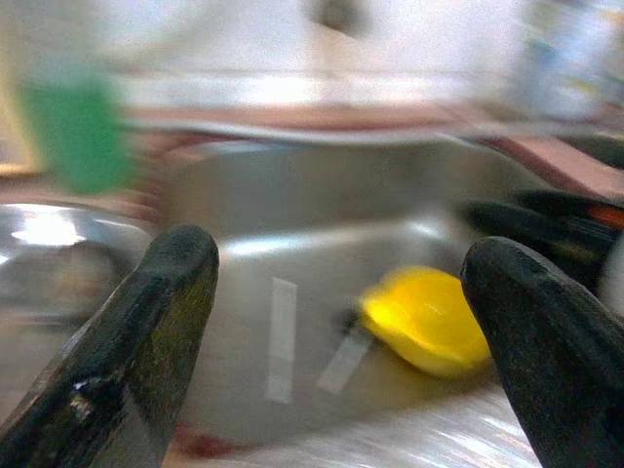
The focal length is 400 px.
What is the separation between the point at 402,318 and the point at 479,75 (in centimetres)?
38.5

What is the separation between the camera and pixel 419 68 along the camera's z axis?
0.518 meters

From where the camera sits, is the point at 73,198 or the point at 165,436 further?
the point at 73,198

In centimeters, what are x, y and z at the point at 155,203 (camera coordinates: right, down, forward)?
(-13.1, -2.3, 32.5)

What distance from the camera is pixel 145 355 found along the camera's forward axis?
0.200 feet

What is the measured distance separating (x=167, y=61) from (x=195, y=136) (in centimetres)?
9.6

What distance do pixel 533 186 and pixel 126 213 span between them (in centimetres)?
40.8

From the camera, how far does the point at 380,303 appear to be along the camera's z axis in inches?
15.00

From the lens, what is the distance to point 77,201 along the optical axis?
0.967 ft

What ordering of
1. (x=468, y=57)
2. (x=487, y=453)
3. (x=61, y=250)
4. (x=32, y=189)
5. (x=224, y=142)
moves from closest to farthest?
1. (x=487, y=453)
2. (x=61, y=250)
3. (x=32, y=189)
4. (x=224, y=142)
5. (x=468, y=57)

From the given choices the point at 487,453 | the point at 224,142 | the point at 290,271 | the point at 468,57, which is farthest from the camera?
the point at 468,57

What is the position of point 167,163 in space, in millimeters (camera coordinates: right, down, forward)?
(-138, -64, 371)

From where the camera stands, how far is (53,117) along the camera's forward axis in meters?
0.260

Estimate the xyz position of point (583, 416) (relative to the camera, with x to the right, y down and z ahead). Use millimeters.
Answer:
(43, 30, 61)

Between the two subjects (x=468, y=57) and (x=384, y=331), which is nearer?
(x=384, y=331)

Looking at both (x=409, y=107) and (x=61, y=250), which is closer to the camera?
(x=61, y=250)

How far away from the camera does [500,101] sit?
0.515 m

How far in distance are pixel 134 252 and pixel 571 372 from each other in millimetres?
219

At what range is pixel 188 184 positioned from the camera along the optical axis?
39.3 cm

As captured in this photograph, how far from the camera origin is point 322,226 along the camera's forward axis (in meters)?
0.510

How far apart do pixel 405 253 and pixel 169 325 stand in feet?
1.562

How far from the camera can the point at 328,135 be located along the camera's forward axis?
43.9cm

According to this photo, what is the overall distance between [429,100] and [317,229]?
24.4 cm
